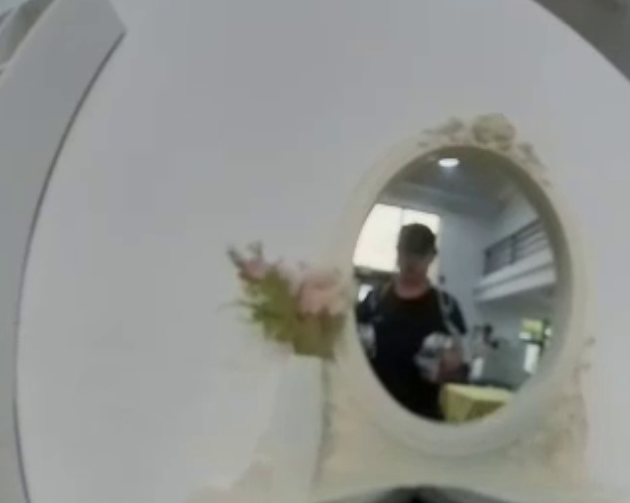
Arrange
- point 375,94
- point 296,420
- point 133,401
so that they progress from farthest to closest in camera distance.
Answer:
1. point 375,94
2. point 133,401
3. point 296,420

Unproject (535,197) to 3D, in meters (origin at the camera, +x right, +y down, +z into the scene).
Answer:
(0.463, -0.149, 0.553)

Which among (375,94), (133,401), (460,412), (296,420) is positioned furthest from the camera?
(375,94)

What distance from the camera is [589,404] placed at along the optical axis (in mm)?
391

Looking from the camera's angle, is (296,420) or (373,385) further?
(373,385)

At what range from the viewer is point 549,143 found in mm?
565

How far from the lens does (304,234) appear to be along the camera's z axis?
575mm

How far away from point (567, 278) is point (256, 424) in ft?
2.316

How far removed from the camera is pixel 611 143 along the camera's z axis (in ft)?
1.898

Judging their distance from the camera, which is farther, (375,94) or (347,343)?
(375,94)

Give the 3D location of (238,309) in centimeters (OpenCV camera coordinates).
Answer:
(-14.5, 10.4, 57.4)

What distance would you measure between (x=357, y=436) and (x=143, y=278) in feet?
1.700

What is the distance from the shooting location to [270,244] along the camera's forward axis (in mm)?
580

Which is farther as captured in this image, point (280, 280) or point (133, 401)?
point (133, 401)

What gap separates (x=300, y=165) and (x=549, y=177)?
524 mm

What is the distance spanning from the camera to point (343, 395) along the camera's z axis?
473 mm

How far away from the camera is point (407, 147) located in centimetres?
58.0

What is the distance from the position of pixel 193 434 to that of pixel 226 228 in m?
0.399

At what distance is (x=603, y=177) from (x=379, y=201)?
581mm

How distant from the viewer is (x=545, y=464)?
373 mm

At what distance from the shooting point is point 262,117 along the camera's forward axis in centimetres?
66.8

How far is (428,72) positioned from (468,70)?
101 mm

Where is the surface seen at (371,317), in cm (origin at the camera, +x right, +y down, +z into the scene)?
(9.9, 11.8, 52.8)
